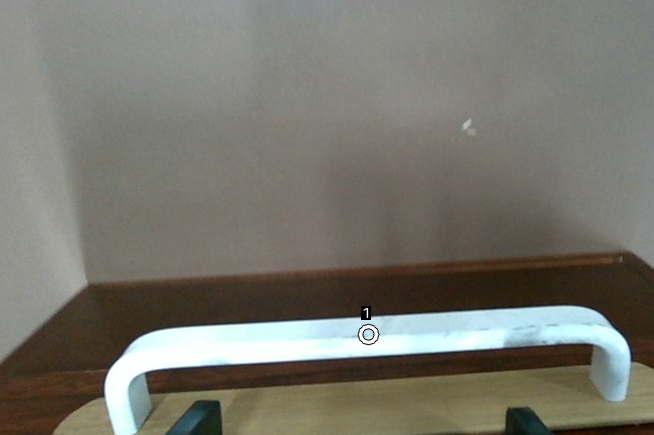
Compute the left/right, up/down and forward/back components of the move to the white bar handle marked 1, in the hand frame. right by 0.2cm, up by 3.5cm and back by 1.0cm
